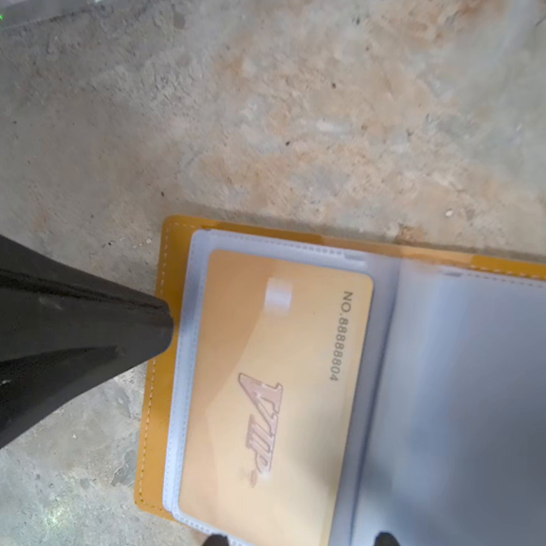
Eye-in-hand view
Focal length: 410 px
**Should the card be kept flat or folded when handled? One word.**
Flat

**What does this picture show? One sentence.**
A gold VIP card sits in a clear sleeve of an open yellow card holder on a mottled stone-like surface, with a black tapered object at the left.

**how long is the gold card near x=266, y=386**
3.4 inches, roughly.

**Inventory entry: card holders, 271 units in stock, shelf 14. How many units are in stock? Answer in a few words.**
271 units

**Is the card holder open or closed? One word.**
Open

